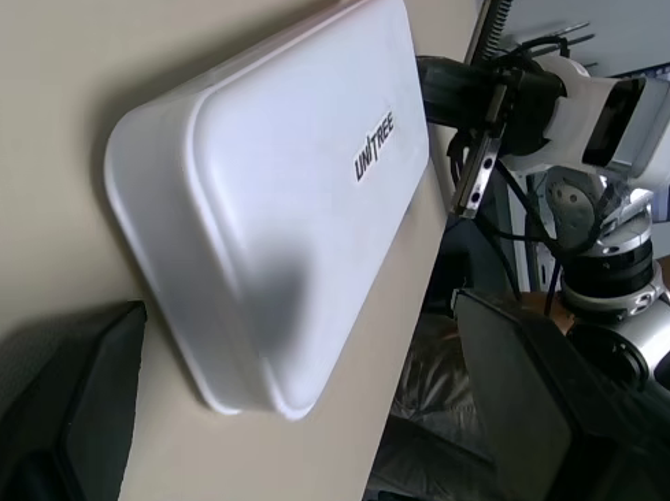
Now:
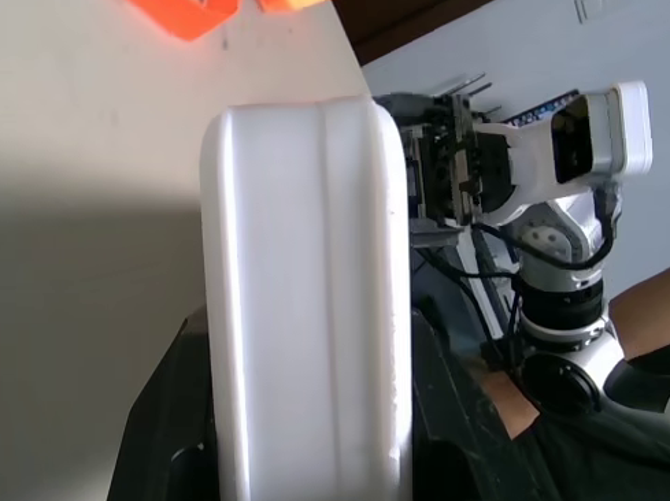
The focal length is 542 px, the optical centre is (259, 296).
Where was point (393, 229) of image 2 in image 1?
moved
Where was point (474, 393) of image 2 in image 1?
on the gripper
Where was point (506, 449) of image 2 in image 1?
on the gripper
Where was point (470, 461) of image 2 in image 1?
on the gripper
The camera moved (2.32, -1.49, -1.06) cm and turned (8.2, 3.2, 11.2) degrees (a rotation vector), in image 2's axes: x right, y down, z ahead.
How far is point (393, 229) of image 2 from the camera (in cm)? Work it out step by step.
Same point in image 1: it moved, so can't triangulate
Depth by eye ≈ 7.5 cm
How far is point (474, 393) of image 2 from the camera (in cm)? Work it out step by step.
Same point in image 1: it moves with the camera, so can't triangulate
Depth by eye ≈ 8.6 cm
